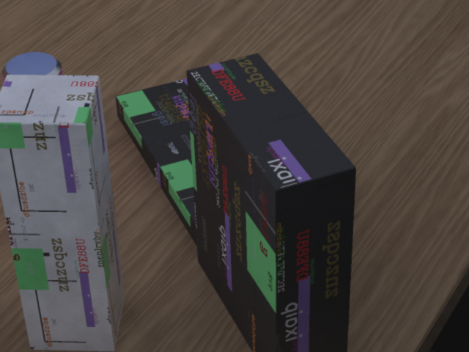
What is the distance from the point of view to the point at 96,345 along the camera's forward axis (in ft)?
3.00

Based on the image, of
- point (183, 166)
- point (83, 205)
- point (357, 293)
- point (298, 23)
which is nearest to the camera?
point (83, 205)

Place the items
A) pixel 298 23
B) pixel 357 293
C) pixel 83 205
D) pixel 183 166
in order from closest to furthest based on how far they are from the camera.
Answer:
pixel 83 205
pixel 357 293
pixel 183 166
pixel 298 23

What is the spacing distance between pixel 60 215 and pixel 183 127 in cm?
30.7

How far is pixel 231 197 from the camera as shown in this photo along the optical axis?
85.6 centimetres

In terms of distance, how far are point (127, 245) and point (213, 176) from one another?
0.17 meters

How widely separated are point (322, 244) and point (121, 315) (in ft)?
0.73

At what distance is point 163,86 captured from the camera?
117.9 cm

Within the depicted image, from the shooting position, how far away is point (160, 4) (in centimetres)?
137.2

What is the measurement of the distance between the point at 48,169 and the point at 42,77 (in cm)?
7.2

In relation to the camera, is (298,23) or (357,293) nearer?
(357,293)

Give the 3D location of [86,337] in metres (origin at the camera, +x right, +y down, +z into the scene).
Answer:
(-0.118, 0.129, 0.909)

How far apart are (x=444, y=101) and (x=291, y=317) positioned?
0.43 metres

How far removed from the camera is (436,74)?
1.23 meters

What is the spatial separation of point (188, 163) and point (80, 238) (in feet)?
0.81

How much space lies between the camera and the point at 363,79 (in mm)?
1228

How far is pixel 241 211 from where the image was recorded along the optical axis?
842 millimetres

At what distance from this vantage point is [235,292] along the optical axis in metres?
0.91

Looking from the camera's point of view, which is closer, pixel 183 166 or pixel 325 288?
pixel 325 288

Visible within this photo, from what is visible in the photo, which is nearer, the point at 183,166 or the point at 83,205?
the point at 83,205

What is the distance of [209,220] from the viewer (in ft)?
3.06

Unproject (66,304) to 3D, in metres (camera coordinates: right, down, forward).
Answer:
(-0.131, 0.100, 0.888)

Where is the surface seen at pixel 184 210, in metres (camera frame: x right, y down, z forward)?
(-0.045, 0.031, 1.025)
